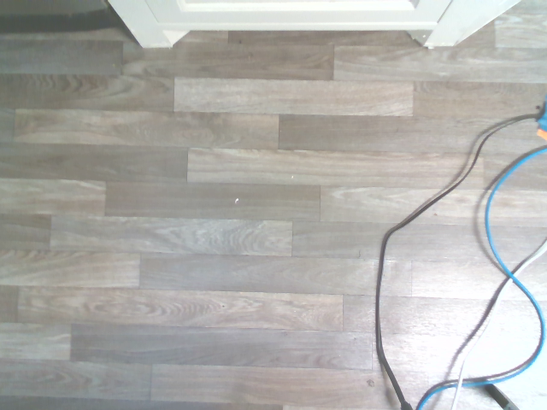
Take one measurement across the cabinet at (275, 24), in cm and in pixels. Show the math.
Real span ≈ 63.3 cm
Opposite edges: (125, 24), (486, 24)
Span in pixels = 486 - 125 = 361 px
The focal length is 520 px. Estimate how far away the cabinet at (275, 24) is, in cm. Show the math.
Distance from the camera = focal length · real span / span in pixels = 520 · 63.3 / 361 = 91.2 cm
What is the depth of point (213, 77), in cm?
97.5
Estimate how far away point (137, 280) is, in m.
0.957
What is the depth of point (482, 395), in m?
0.937
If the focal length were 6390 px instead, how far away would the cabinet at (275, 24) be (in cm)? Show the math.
Distance from the camera = focal length · real span / span in pixels = 6390 · 63.3 / 361 = 1120.5 cm
